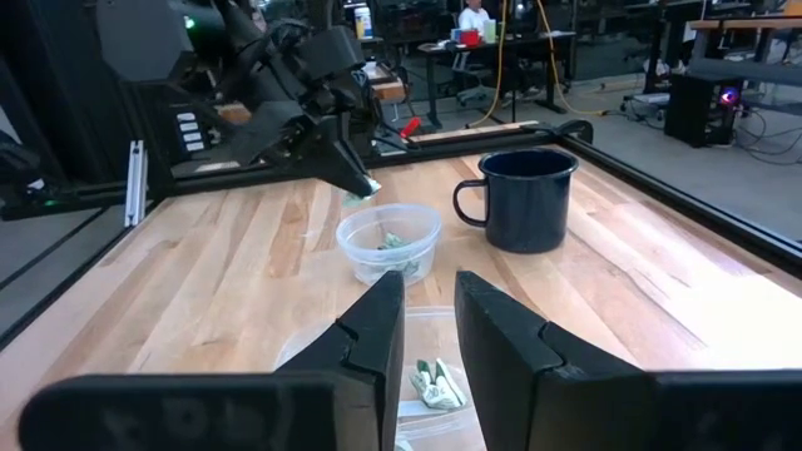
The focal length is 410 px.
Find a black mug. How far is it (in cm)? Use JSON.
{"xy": [533, 213], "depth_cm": 41.4}
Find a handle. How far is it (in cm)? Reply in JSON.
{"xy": [471, 183], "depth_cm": 45.5}
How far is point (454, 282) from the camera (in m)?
0.40
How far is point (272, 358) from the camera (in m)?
0.34
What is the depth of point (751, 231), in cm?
40.7
